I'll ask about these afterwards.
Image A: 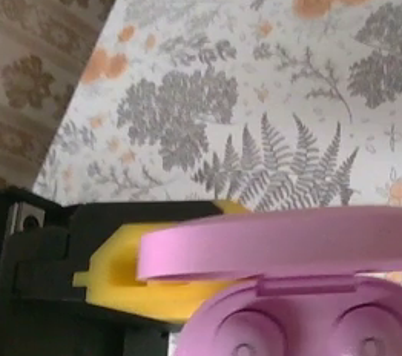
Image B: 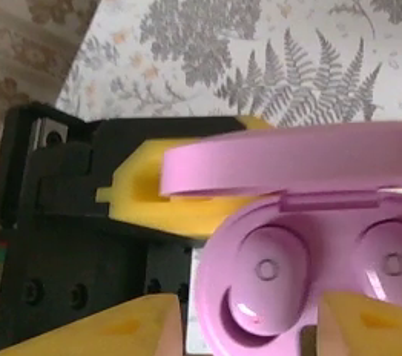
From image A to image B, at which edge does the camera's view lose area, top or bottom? top
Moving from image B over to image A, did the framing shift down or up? up
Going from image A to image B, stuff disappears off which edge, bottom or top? top
